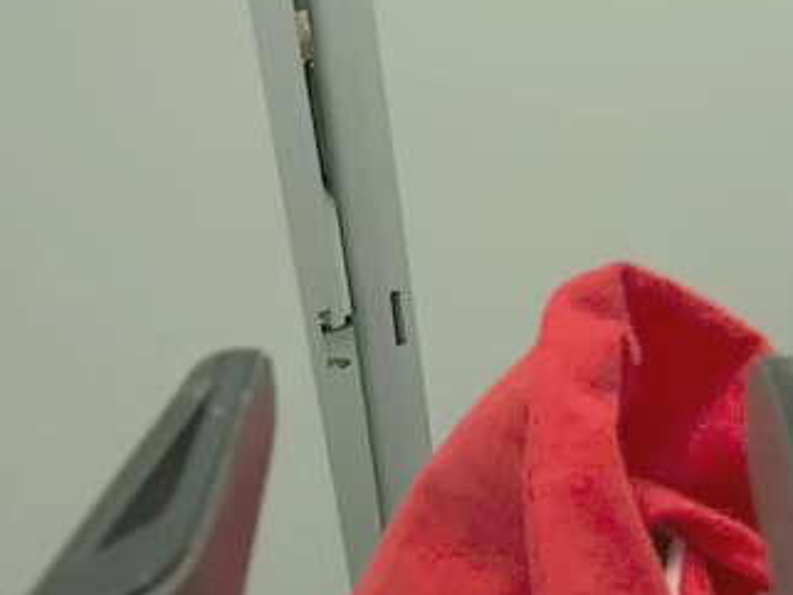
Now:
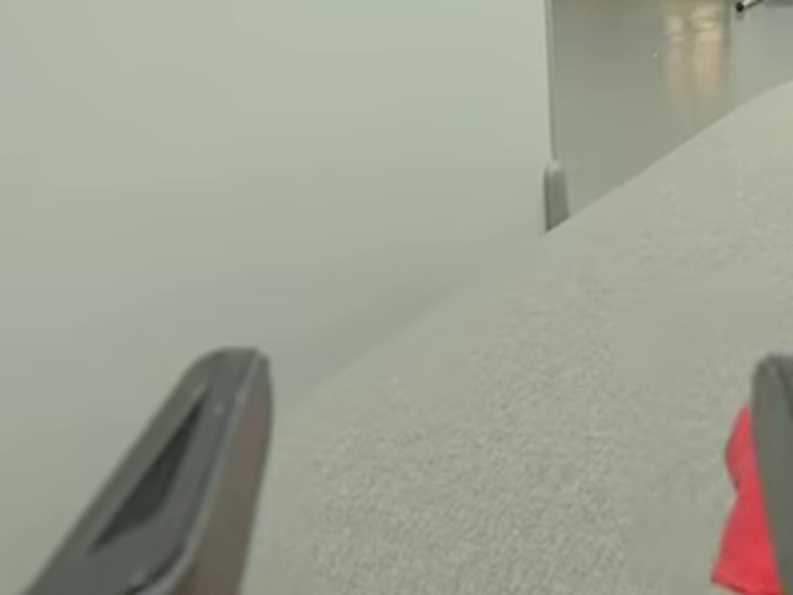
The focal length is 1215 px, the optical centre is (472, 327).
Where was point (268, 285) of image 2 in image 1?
hidden
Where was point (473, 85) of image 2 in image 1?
out of view
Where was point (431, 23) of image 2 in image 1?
out of view
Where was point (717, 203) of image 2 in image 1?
out of view
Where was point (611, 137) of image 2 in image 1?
out of view
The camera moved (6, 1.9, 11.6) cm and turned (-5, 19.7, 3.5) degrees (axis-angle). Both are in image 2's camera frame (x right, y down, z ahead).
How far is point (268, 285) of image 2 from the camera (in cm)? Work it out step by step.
In image 1: hidden, so can't triangulate
Depth ≈ 98.1 cm
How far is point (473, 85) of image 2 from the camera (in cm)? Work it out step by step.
In image 1: out of view, so can't triangulate
Depth ≈ 125.9 cm
